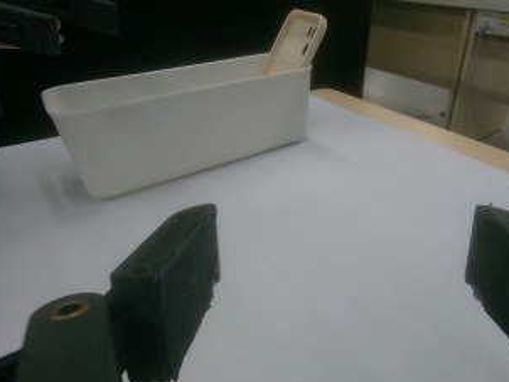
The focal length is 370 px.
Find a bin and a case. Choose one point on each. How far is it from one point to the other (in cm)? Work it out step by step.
Bin: pixel (186, 127), depth ≈ 36.9 cm
Case: pixel (297, 39), depth ≈ 45.7 cm
Offset across the image ≈ 16.9 cm
Depth offset = 45.7 - 36.9 = 8.8 cm
Distance = √(offset across the image² + depth offset²) = √(16.9² + 8.8²) = 19.1 cm
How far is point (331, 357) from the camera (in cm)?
22.2
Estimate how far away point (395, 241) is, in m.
0.31
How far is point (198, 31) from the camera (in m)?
0.90
